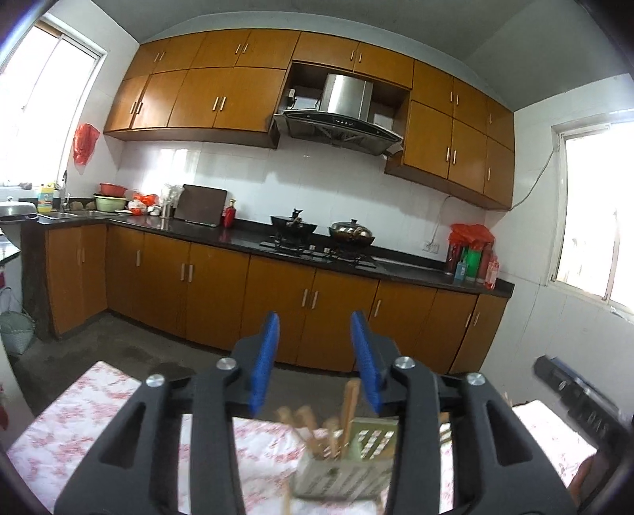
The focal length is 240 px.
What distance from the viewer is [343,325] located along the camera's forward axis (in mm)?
1396

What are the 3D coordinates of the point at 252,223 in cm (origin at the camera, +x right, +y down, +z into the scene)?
(-48.1, -27.1, 180.7)

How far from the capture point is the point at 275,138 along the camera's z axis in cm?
159.8

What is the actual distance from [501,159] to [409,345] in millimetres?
1674

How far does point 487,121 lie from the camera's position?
140.0cm

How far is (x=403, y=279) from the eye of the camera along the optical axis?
1355 millimetres

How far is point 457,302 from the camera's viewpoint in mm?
1406

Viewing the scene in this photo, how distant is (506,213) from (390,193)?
1076mm

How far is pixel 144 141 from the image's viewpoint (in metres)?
1.655

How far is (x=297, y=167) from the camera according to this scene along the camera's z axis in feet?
5.811

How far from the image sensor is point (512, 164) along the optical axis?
1464 mm

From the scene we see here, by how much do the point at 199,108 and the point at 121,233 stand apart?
100.7 cm

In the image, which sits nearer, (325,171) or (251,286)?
(251,286)

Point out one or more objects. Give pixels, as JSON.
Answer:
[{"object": "utensil holder", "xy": [341, 472]}, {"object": "worktop", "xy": [99, 408]}]

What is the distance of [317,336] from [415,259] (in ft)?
3.486

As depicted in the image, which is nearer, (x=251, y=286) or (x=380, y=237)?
(x=251, y=286)

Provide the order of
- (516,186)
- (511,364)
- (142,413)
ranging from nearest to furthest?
(142,413)
(511,364)
(516,186)

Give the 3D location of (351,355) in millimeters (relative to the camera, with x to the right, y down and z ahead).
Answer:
(224, 608, 1438)
